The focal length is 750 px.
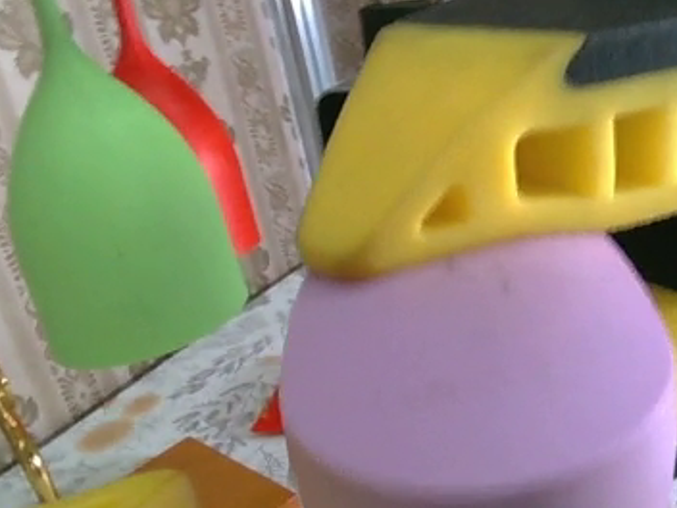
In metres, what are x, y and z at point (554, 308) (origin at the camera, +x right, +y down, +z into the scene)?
(0.022, 0.006, 0.075)

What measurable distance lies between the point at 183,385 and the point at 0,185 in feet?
0.69

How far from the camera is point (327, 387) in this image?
0.240 feet

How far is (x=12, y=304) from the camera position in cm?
60.8

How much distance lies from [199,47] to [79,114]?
477mm

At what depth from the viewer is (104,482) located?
0.55m

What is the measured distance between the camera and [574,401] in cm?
6.5

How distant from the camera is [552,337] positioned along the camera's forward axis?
7.2 centimetres

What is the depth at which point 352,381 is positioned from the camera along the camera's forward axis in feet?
0.24

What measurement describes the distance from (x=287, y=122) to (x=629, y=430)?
80.0cm

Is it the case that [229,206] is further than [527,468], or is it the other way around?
[229,206]

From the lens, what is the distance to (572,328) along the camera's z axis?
72 millimetres

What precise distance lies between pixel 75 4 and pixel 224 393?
0.34 meters

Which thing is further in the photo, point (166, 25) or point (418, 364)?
point (166, 25)

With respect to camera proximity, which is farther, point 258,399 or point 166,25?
point 166,25

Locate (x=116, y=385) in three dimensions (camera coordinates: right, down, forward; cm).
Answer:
(-18.8, 11.3, 68.1)

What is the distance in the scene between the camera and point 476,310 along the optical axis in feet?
0.25
